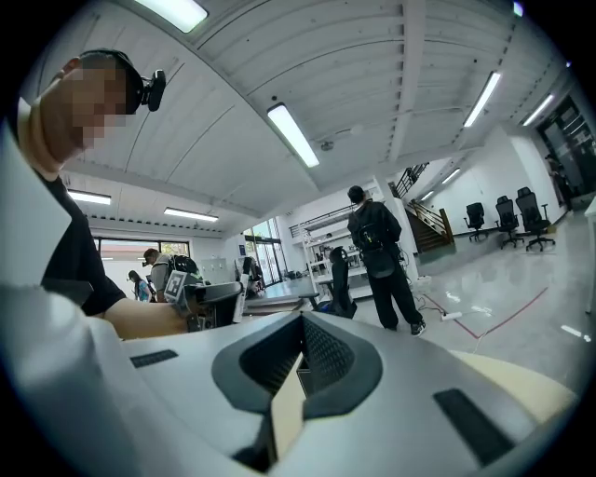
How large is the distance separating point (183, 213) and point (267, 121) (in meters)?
2.213

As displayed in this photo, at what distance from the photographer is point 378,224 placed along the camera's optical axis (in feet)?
4.349

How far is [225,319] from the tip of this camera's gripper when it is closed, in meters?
0.268

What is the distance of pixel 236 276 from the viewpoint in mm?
4797

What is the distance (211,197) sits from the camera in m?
2.653

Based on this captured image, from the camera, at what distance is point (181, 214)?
2.190 m

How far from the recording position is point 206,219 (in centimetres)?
269.2

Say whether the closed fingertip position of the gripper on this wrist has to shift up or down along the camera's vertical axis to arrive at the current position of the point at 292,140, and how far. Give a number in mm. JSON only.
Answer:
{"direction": "up", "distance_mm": 1261}

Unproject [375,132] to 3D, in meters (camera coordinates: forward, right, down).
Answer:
(1.927, 1.334, -1.893)

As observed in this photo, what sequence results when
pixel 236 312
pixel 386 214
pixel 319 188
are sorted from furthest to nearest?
pixel 319 188
pixel 386 214
pixel 236 312

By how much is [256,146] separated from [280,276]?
4562 mm

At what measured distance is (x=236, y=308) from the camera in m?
0.275

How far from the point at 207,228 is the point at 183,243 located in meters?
0.882

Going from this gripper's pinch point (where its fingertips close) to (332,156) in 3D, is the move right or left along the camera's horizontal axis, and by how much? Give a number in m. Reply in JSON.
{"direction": "right", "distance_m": 0.651}

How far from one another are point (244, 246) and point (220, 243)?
0.870m

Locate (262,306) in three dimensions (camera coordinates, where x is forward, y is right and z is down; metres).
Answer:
(3.704, -1.056, 1.846)

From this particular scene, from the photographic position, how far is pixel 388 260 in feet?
4.175

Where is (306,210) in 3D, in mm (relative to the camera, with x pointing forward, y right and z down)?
(5898, 313, -1308)

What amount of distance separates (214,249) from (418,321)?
530.7 cm

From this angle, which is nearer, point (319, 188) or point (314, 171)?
point (314, 171)

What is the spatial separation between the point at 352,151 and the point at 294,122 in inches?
64.21

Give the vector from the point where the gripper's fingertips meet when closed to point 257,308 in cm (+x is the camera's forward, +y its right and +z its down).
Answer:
(353.7, -117.2, 185.9)

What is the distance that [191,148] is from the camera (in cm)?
142.0

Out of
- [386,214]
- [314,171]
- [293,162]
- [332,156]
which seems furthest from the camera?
[314,171]

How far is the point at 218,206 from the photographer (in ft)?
9.152

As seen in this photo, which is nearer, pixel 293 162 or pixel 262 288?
pixel 293 162

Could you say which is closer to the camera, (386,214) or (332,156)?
(386,214)
